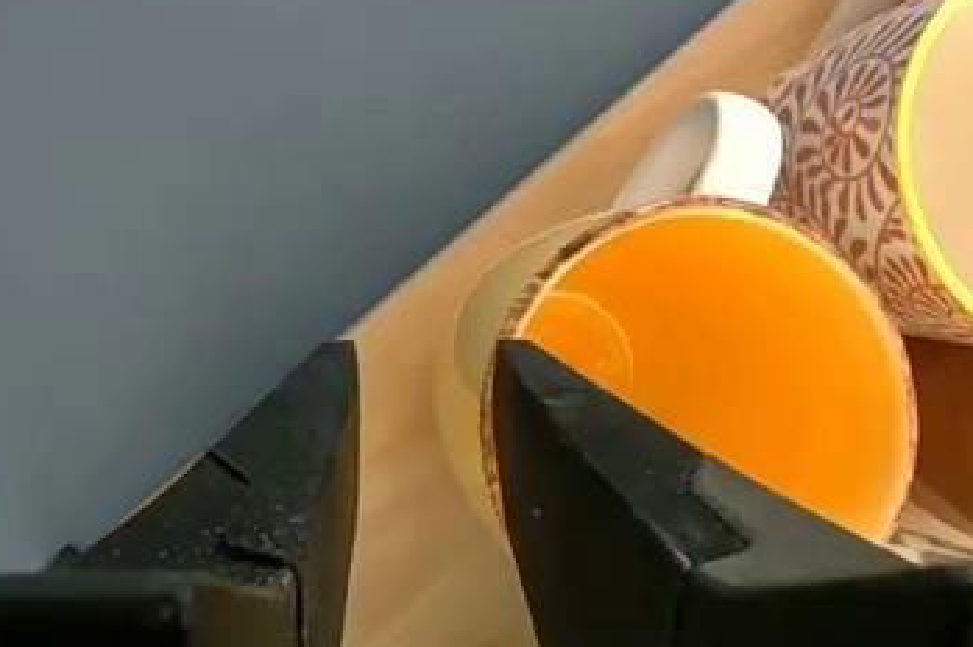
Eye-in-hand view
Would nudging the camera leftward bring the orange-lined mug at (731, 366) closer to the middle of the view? no
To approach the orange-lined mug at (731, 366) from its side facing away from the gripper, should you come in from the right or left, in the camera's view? right
